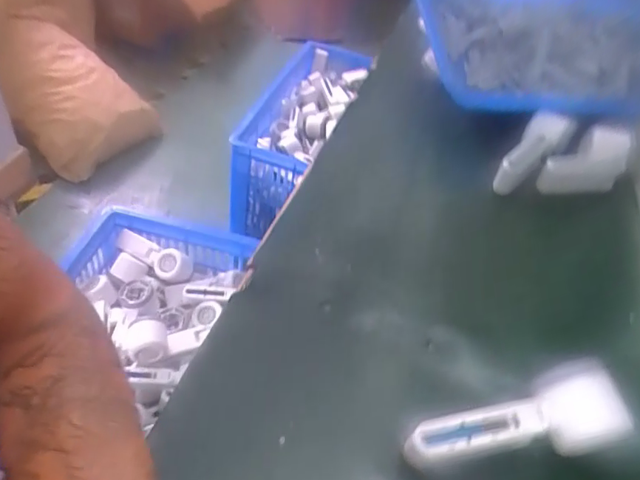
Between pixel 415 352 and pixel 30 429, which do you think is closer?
pixel 30 429

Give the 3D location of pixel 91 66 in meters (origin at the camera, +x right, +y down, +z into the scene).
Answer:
(-0.587, -0.445, 1.296)

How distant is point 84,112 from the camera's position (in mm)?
1317

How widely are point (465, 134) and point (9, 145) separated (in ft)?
3.889

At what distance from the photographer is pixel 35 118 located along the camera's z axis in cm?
131.8

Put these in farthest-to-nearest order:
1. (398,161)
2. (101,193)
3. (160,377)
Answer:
(101,193), (160,377), (398,161)

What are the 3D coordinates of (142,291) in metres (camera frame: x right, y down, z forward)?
(-0.290, 0.084, 0.825)

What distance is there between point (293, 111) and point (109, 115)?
51.3 centimetres

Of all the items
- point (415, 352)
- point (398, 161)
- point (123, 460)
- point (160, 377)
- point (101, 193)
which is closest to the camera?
point (123, 460)

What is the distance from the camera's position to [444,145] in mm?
657

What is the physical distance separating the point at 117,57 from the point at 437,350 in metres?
1.643

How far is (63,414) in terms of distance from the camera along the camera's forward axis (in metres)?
0.283

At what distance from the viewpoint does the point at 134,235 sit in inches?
35.67

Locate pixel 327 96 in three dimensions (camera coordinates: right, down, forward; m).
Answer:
(0.019, -0.346, 1.215)

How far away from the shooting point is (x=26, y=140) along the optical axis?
1.318 metres

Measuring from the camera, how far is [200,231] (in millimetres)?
906

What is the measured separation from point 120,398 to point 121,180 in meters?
1.159

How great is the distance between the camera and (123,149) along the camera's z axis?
4.417 ft

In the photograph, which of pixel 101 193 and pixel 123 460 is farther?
pixel 101 193

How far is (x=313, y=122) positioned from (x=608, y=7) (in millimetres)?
647

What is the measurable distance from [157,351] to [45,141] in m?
0.878

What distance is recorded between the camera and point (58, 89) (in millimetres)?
1295

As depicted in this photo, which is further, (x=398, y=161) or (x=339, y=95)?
(x=339, y=95)
